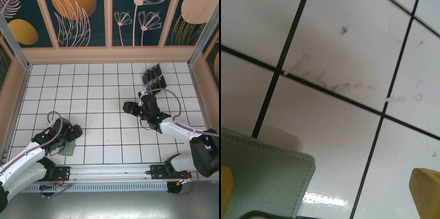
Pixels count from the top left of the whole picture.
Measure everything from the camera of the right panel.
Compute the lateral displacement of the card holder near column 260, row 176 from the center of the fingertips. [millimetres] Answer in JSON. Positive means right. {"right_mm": -36}
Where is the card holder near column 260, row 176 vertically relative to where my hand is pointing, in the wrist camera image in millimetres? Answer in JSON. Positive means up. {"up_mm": -11}
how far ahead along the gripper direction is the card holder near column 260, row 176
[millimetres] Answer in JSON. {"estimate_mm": 10}
